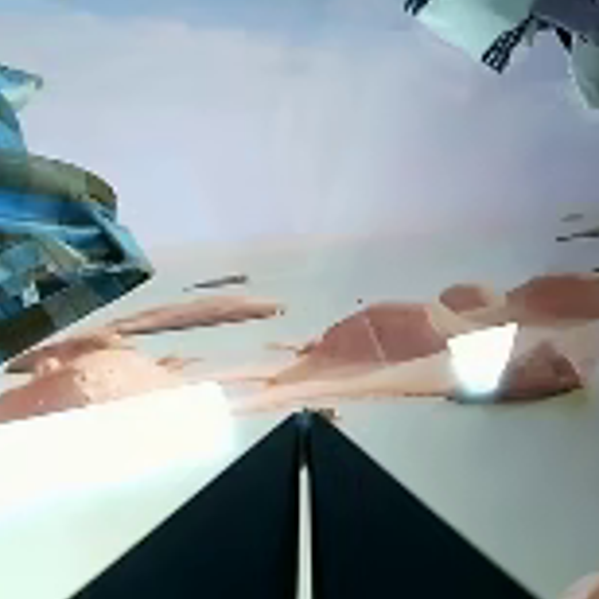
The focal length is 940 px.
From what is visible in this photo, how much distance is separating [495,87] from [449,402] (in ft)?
1.570

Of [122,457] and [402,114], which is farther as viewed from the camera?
[402,114]

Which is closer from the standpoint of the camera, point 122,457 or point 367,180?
point 122,457

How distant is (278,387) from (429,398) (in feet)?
0.468

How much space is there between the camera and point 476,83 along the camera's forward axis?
3.681ft

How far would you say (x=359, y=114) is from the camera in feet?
3.314

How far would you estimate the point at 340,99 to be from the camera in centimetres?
101.2

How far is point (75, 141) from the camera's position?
2.716ft

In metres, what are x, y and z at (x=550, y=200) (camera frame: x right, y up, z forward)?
(0.282, 0.112, 1.058)

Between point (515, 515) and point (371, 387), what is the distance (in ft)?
0.519

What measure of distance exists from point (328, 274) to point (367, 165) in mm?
164

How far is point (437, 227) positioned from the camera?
96.0 centimetres

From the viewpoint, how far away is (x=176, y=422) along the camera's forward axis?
0.701m

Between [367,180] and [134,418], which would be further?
[367,180]

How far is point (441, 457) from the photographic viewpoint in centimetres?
78.0

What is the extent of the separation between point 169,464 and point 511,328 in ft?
1.291

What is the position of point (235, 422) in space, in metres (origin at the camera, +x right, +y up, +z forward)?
(-0.050, -0.095, 0.723)

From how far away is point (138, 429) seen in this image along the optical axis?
683 mm

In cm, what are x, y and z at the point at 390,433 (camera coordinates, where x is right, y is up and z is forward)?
(7.6, -11.2, 77.5)

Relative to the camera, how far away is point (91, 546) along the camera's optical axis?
61.6 cm

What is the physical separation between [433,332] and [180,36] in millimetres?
396
